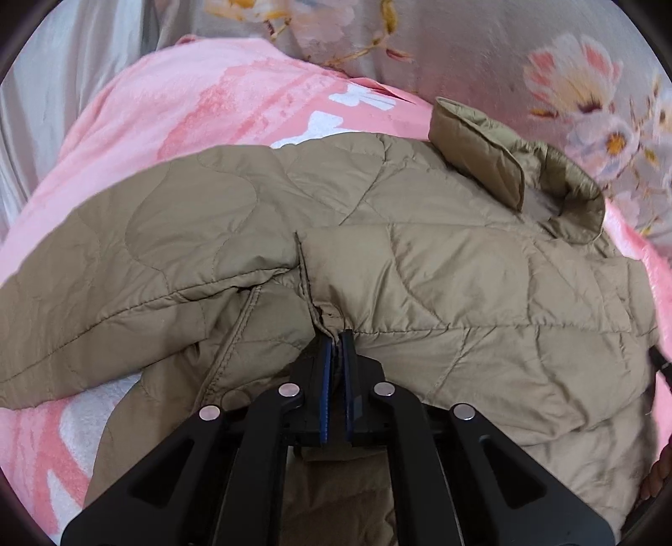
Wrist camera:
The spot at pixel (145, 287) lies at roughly 104 mm from the camera.
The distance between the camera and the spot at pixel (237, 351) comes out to 99 mm.
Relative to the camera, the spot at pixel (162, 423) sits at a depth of 75 mm.
